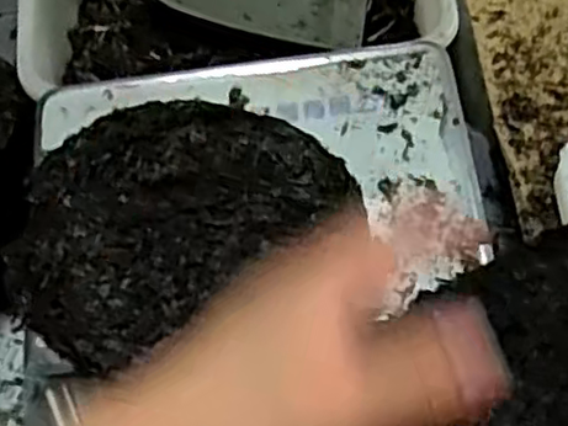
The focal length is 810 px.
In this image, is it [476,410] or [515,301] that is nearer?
[476,410]

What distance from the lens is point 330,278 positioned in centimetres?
31.2

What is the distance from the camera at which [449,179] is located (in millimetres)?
586

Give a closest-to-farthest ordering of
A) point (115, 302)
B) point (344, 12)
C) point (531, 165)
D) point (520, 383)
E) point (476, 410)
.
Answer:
point (476, 410) → point (520, 383) → point (115, 302) → point (531, 165) → point (344, 12)

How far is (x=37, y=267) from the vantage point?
557 millimetres

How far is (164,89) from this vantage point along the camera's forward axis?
0.64 m

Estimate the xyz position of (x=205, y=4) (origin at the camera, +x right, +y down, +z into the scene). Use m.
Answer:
(-0.080, -0.214, 0.846)

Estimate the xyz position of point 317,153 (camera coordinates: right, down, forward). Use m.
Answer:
(0.023, -0.041, 0.552)

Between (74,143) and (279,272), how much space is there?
1.123ft

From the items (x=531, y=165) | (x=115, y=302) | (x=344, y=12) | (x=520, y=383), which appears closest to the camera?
(x=520, y=383)

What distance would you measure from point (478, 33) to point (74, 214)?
0.43 meters

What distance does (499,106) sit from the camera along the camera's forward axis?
0.73 metres

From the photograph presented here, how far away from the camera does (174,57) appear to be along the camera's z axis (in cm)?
78.6

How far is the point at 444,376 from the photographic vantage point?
0.951ft

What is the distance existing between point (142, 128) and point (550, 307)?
32.0 cm

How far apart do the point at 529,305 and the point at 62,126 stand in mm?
404

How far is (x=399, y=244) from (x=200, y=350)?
0.29m

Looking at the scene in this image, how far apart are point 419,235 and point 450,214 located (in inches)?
1.09

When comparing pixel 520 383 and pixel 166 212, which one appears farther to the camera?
pixel 166 212

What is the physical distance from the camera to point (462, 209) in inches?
22.69

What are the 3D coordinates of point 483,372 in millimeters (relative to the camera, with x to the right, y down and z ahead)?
(73, 59, 291)

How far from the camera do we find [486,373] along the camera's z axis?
29.0cm

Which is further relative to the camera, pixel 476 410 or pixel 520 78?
pixel 520 78
